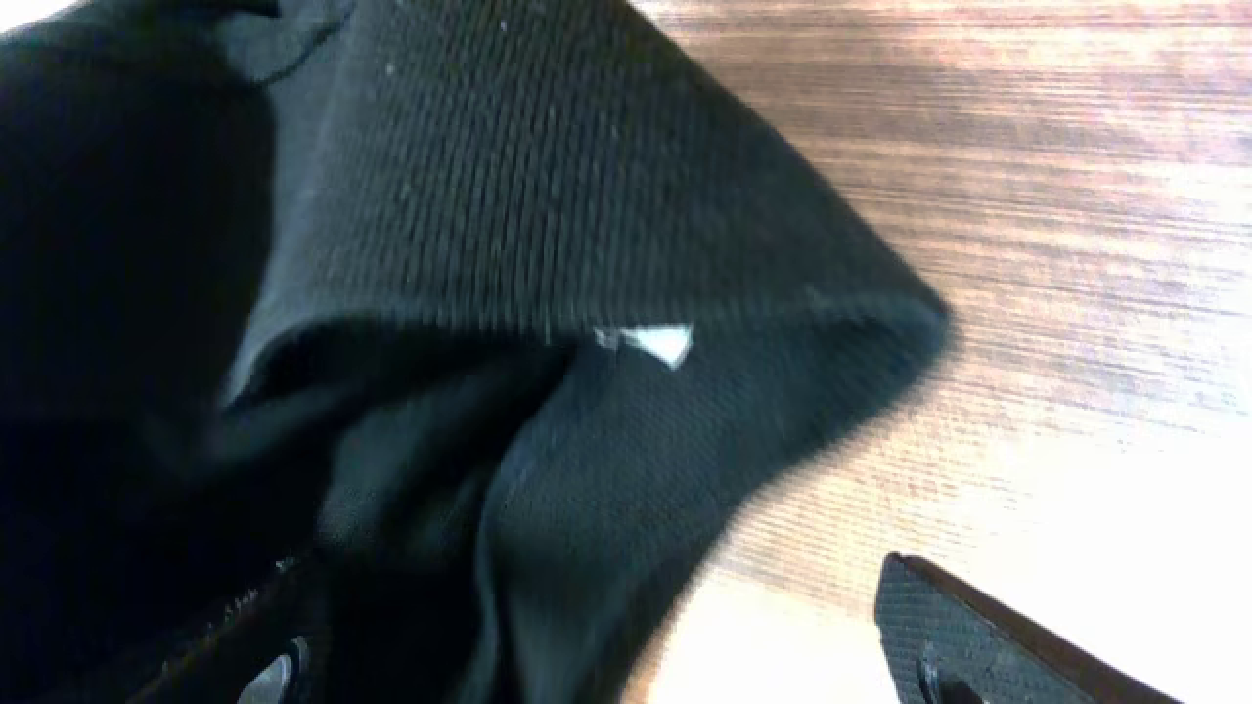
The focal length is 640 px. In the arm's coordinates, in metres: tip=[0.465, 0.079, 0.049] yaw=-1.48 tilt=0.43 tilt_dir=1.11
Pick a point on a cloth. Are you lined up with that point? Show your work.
Cloth: pixel (523, 167)
Where the gripper would land: (712, 453)
Gap right in the picture ≈ -0.016 m
Gap up in the picture ≈ 0.061 m
Picture right, in the arm's axes = (cos(yaw), sin(yaw)) = (cos(-1.48), sin(-1.48)) = (0.091, -0.996)
Picture up, in the arm's axes = (-sin(yaw), cos(yaw)) = (0.996, 0.091)
Move = gap right × picture right + gap up × picture up = -0.016 × (0.091, -0.996) + 0.061 × (0.996, 0.091) = (0.059, 0.021) m
Goal = tip + move = (0.465, 0.079) + (0.059, 0.021) = (0.524, 0.100) m
Length of the move = √(0.059² + 0.021²) = 0.063 m
Lined up (within 0.02 m)? 0.063 ≥ 0.02, so no
